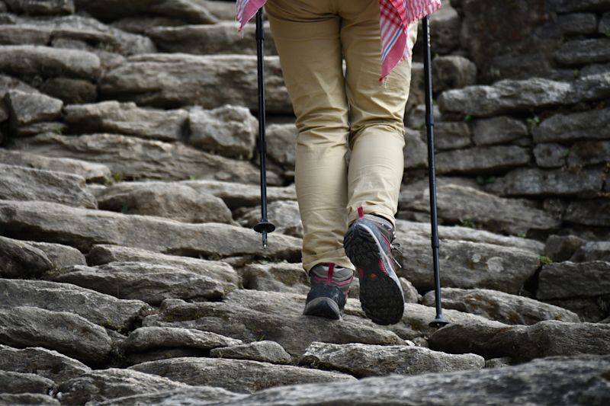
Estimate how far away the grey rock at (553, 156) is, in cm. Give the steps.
Edge pixels: (532, 152), (569, 152)
Actual size ≈ 32.4 cm
Size in pixels = 569 - 532 = 37 px
Focal length ≈ 1770 px
Depth = focal length · actual size / size in pixels = 1770 · 32.4 / 37 = 1549.9 cm
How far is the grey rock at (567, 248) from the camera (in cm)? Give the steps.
Edge pixels: (545, 242), (585, 243)
Actual size ≈ 30.4 cm
Size in pixels = √((585 - 545)² + (243 - 242)²) = 40 px
Depth = focal length · actual size / size in pixels = 1770 · 30.4 / 40 = 1345.2 cm
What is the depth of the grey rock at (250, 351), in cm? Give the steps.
Edge pixels: (210, 350), (291, 358)
Actual size ≈ 34.2 cm
Size in pixels = √((291 - 210)² + (358 - 350)²) = 81 px
Depth = focal length · actual size / size in pixels = 1770 · 34.2 / 81 = 747.3 cm
